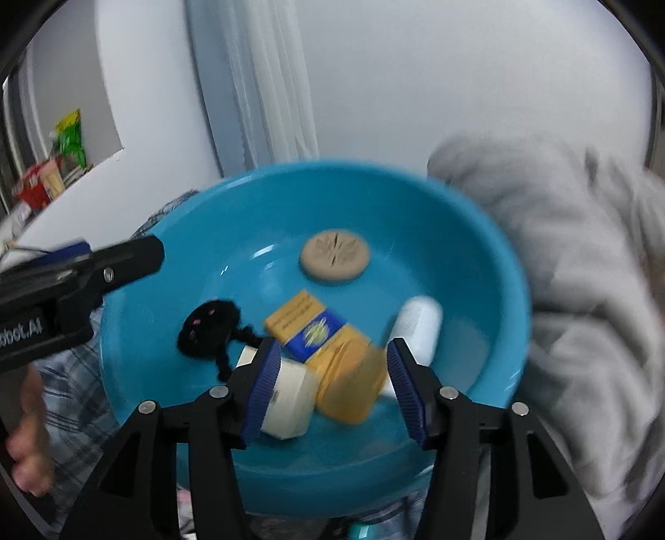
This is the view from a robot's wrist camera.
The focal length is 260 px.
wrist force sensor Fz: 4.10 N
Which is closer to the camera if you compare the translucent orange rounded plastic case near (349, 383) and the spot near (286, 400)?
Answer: the spot near (286, 400)
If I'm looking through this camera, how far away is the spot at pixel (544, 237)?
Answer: 14.1 centimeters
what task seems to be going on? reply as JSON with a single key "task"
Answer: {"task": "picking up or placing small items in a basin"}
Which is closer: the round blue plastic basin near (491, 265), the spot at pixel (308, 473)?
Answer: the spot at pixel (308, 473)
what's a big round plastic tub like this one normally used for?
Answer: holding water for washing things
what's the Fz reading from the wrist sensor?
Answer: 4.10 N
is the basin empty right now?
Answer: no, it has several items in it
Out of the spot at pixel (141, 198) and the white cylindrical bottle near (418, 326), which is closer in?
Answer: the white cylindrical bottle near (418, 326)
